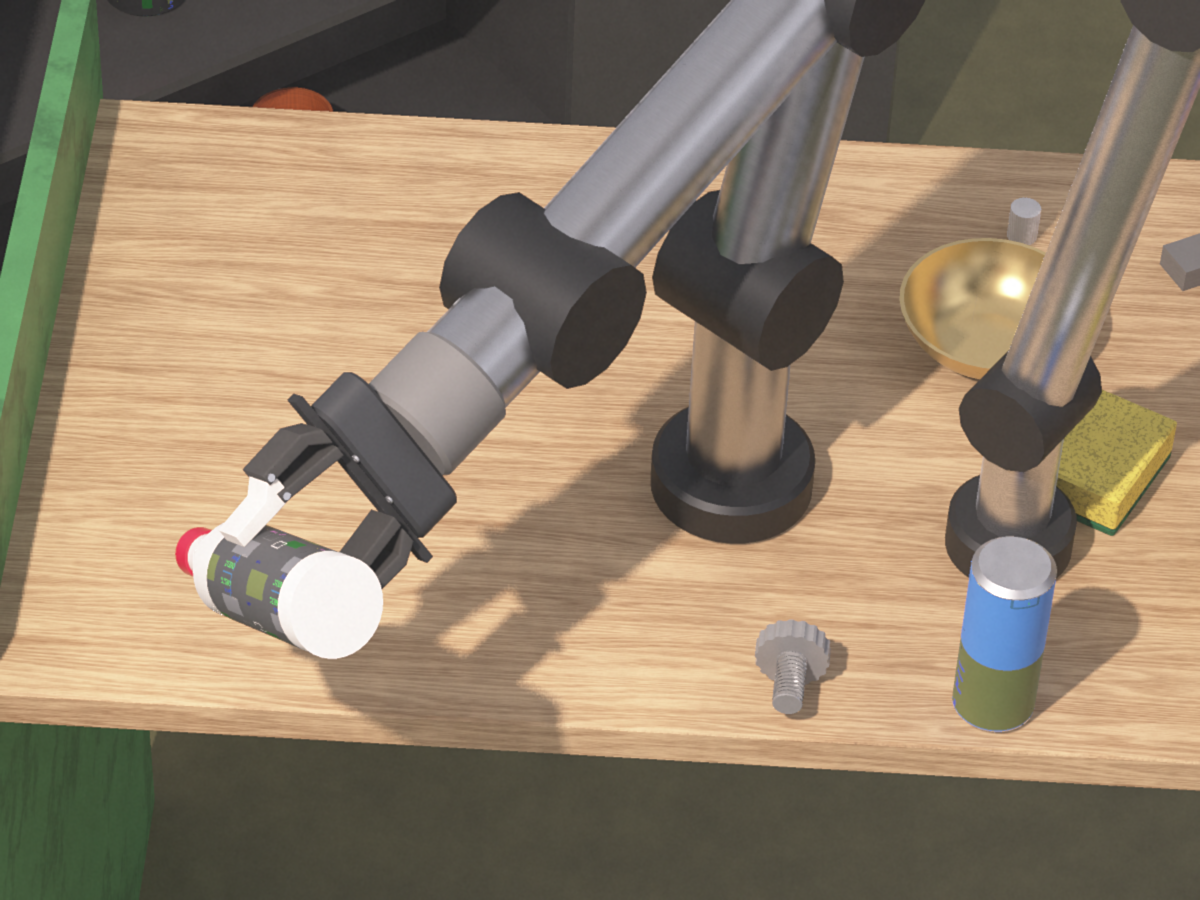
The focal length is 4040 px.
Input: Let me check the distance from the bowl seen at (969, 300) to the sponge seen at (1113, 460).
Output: 0.7 feet
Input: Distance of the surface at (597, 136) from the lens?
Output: 9.7 feet
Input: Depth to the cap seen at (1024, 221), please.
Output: 9.4 feet
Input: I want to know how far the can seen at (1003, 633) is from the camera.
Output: 8.2 feet
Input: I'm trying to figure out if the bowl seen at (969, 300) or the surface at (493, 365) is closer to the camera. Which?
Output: the surface at (493, 365)
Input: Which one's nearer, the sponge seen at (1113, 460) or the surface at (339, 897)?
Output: the sponge seen at (1113, 460)
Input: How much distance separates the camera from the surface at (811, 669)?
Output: 8.5 feet
